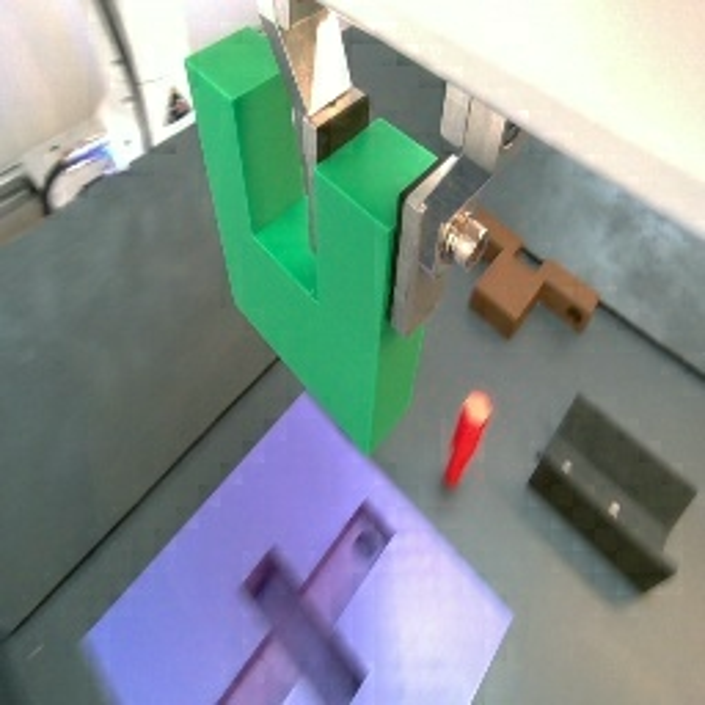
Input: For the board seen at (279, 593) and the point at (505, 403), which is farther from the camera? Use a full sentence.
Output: Given the board seen at (279, 593) and the point at (505, 403), the farther one from the lens is the point at (505, 403).
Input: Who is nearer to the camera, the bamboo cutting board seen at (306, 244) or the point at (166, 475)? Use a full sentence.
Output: I can't answer that: there isn't a bamboo cutting board in the photo.
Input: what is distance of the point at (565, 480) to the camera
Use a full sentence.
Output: The scene depth at the point at (565, 480) is 38.9 centimetres.
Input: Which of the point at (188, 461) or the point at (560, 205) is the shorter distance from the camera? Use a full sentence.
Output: For the point at (188, 461) versus the point at (560, 205), closer to the camera is the point at (188, 461).
